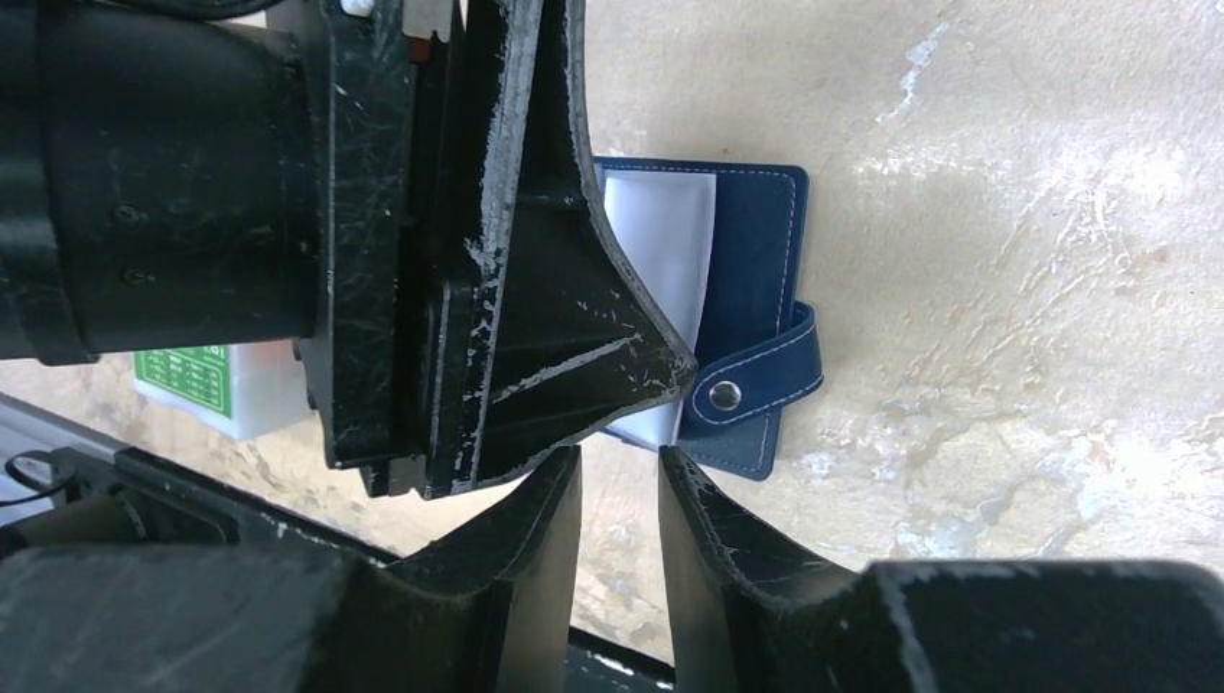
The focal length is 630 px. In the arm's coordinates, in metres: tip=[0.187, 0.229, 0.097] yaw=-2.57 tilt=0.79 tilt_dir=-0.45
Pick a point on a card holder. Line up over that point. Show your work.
Card holder: at (758, 347)
Where the gripper would land: (731, 392)
Error right in the image ≈ 0.016 m
Error up in the image ≈ 0.021 m
Image right, in the arm's axes = (cos(yaw), sin(yaw)) = (cos(-2.57), sin(-2.57)) = (-0.841, -0.541)
Image up, in the arm's axes = (-sin(yaw), cos(yaw)) = (0.541, -0.841)
Move = error right × image right + error up × image up = 0.016 × (-0.841, -0.541) + 0.021 × (0.541, -0.841) = (-0.002, -0.026) m
Target = tip + move = (0.187, 0.229) + (-0.002, -0.026) = (0.185, 0.203) m
Distance to move = √((-0.002)² + (-0.026)²) = 0.026 m
Lined up before the move (within 0.02 m)? 0.026 ≥ 0.02, so no
